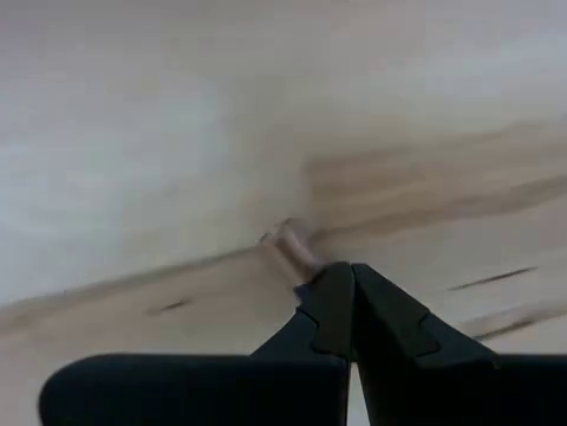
Query: how far away is the spot at column 454, row 342 from the camera in this shot
Result: Roughly 6.1 centimeters.
Query: Where along the depth axis is the spot at column 349, row 180, counting from the camera?
Result: Roughly 11.4 centimeters.
Query: Let me know how far beyond the spot at column 331, row 271 the spot at column 49, row 321 sits along the viewing direction.
Result: Roughly 2.5 centimeters.
